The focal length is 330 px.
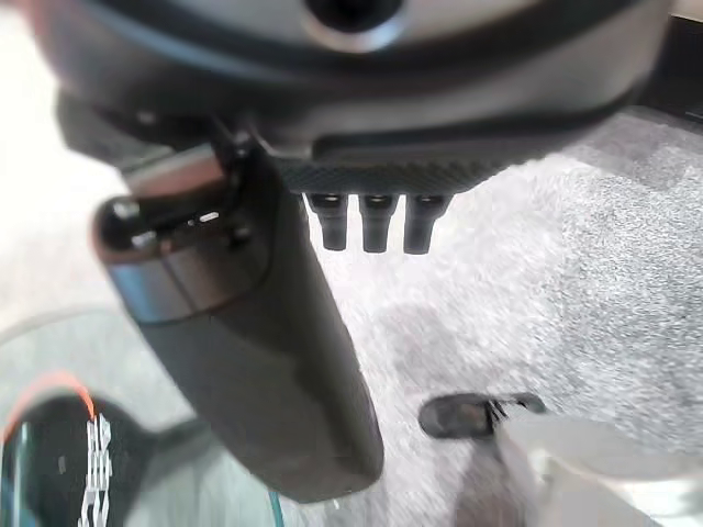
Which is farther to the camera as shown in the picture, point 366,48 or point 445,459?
point 445,459

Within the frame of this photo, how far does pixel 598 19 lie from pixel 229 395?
9.2 centimetres

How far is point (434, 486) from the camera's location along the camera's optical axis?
501 millimetres

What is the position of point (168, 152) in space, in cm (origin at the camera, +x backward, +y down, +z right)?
(-5.4, -2.0, -3.0)

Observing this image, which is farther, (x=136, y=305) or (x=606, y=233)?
(x=606, y=233)

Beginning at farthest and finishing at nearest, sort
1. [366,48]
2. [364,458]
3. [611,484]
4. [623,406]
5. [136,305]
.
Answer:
1. [623,406]
2. [611,484]
3. [364,458]
4. [136,305]
5. [366,48]

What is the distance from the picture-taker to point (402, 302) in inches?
23.11

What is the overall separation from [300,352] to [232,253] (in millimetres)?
27

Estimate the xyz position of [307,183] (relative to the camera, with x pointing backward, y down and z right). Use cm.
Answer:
(-7.5, -2.0, -1.0)

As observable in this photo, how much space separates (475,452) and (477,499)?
6.1 cm

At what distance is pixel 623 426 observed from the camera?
0.47 meters

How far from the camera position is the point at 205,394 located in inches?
2.98

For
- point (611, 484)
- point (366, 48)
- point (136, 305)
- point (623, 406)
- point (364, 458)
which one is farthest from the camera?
point (623, 406)

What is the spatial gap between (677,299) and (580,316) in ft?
0.44

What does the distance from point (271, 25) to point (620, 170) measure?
2.351ft

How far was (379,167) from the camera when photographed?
0.07m

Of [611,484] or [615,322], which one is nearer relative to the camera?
[611,484]

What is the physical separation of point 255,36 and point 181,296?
44 millimetres

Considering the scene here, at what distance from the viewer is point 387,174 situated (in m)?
0.07

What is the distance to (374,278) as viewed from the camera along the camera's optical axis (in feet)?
2.02

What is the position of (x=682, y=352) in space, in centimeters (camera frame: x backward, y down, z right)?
(-47.1, 11.6, 47.4)

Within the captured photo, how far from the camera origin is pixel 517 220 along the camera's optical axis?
1.907ft

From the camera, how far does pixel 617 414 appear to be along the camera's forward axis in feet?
1.54
